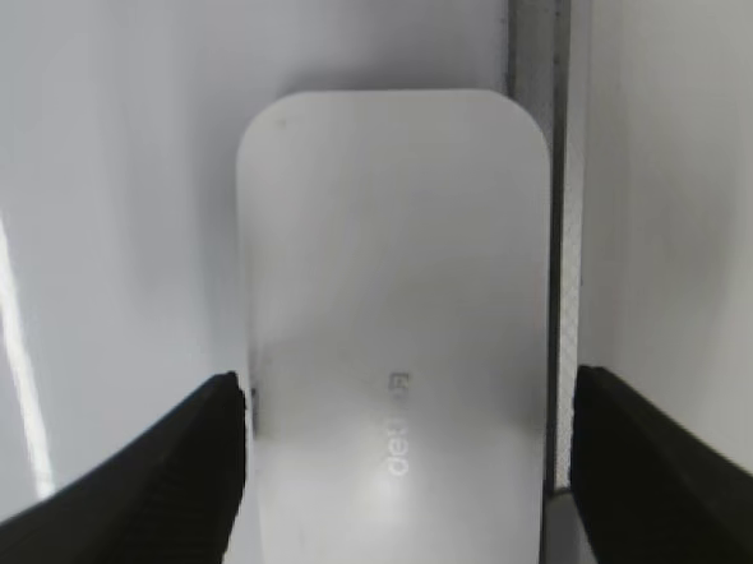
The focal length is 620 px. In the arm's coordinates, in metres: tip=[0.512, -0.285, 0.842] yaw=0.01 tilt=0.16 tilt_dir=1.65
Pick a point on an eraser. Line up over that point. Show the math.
Eraser: pixel (397, 346)
Going straight down, the gripper lands at: (404, 385)
Offset right in the image ~ -0.001 m
Offset up in the image ~ 0.008 m
Image right, in the arm's axes = (cos(yaw), sin(yaw)) = (cos(0.01), sin(0.01)) = (1.000, 0.010)
Image up, in the arm's axes = (-sin(yaw), cos(yaw)) = (-0.010, 1.000)
Move = offset right * image right + offset up * image up = -0.001 * (1.000, 0.010) + 0.008 * (-0.010, 1.000) = (-0.001, 0.008) m
Target = tip + move = (0.512, -0.285) + (-0.001, 0.008) = (0.511, -0.277) m
Distance to move = sqrt((-0.001)**2 + 0.008**2) = 0.008 m
Lined up before moving (within 0.02 m)? 0.008 < 0.02, so yes
